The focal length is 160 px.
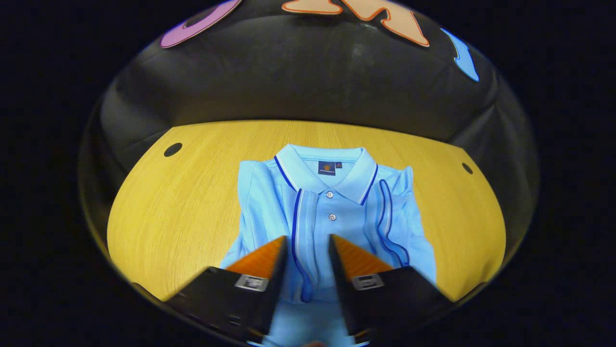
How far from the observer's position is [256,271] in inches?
3.10

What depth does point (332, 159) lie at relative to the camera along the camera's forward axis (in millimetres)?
241

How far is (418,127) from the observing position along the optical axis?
324 mm

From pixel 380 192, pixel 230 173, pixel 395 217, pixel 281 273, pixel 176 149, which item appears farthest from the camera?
pixel 176 149

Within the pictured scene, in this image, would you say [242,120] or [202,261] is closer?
[202,261]

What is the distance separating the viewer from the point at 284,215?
0.533 feet

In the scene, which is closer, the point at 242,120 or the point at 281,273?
the point at 281,273

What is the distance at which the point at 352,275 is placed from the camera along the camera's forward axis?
7.2 cm

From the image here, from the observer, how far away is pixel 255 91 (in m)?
0.272

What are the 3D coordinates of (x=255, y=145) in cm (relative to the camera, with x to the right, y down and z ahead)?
(-9.8, -6.4, 27.3)

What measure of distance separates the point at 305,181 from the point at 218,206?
0.416 feet

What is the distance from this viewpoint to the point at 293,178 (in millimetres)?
209

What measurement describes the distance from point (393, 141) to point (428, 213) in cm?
20.4

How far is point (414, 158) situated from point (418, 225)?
0.186 metres

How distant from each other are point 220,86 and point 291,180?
0.293 m

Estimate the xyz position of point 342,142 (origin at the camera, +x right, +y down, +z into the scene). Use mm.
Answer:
(69, -74, 290)

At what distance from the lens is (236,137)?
0.954 ft

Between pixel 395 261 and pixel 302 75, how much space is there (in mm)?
362

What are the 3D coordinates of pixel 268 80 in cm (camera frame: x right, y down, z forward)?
(-7.9, -22.2, 25.2)

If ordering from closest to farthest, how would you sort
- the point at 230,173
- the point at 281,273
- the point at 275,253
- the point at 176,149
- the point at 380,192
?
the point at 281,273 < the point at 275,253 < the point at 380,192 < the point at 230,173 < the point at 176,149

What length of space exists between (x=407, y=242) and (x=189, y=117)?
54.0 cm

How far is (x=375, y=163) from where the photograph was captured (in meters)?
0.218
